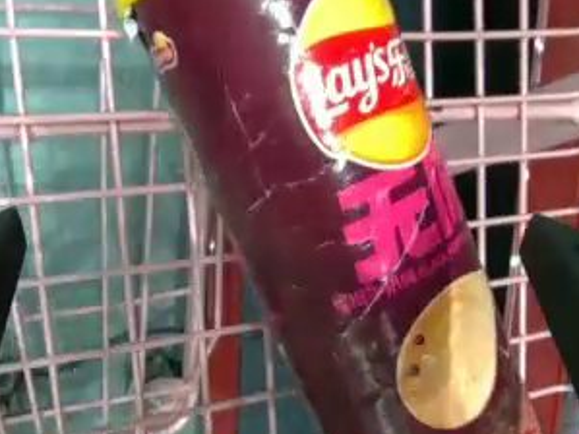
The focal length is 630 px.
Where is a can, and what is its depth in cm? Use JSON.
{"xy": [386, 233], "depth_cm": 15.8}
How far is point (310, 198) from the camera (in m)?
0.157
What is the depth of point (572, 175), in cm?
34.2
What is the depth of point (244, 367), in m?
0.751
